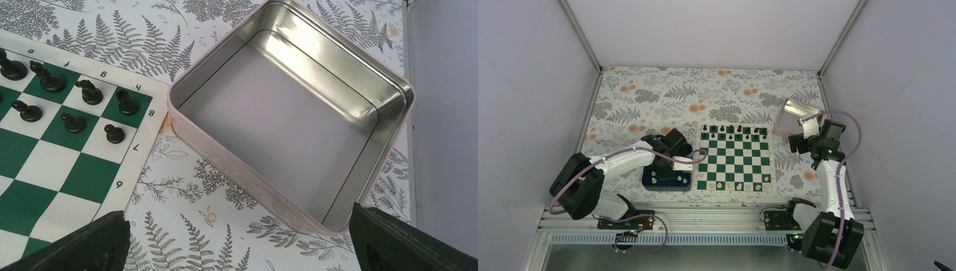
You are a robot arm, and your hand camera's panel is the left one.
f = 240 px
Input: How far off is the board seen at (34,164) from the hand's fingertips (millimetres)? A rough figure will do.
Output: 212 millimeters.
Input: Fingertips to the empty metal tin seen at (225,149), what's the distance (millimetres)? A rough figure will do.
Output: 98 millimeters.
